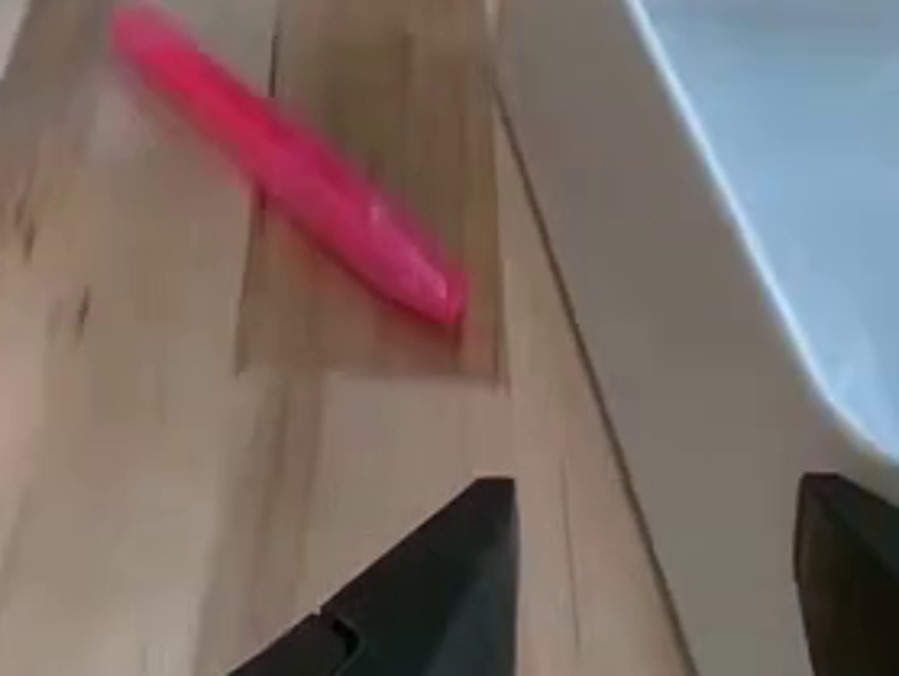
width (the pink marker): 0.014 m
